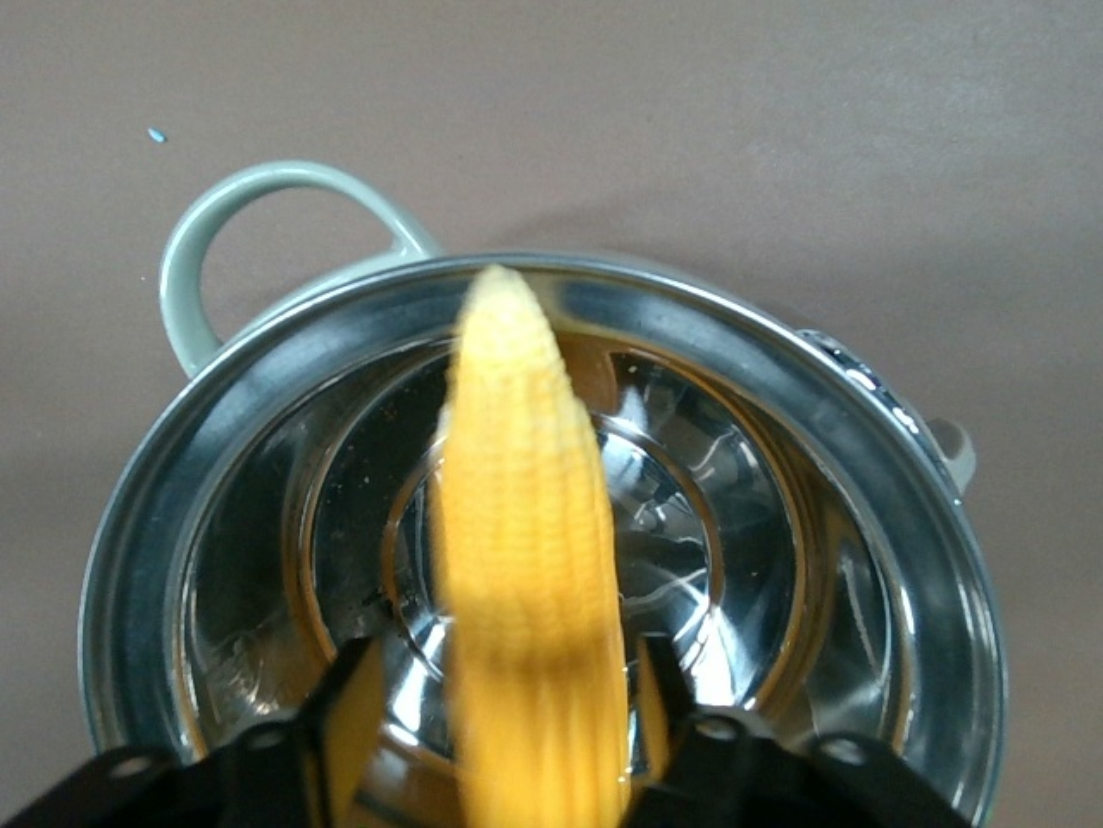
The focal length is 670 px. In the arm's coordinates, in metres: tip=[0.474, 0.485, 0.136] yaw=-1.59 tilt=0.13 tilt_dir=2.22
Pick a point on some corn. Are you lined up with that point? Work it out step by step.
Corn: pixel (528, 568)
Spot straight below the gripper: (517, 639)
Gap right in the image ≈ 0.003 m
Gap up in the image ≈ 0.020 m
Image right, in the arm's axes = (cos(yaw), sin(yaw)) = (cos(-1.59), sin(-1.59)) = (-0.019, -1.000)
Image up, in the arm's axes = (-sin(yaw), cos(yaw)) = (1.000, -0.019)
Move = gap right * image right + gap up * image up = 0.003 * (-0.019, -1.000) + 0.020 * (1.000, -0.019) = (0.020, -0.003) m
Goal = tip + move = (0.474, 0.485) + (0.020, -0.003) = (0.494, 0.482) m
Distance to move = sqrt(0.020^2 + (-0.003)^2) = 0.02022 m
Lined up (within 0.02 m)? 0.02022 >= 0.02, so no
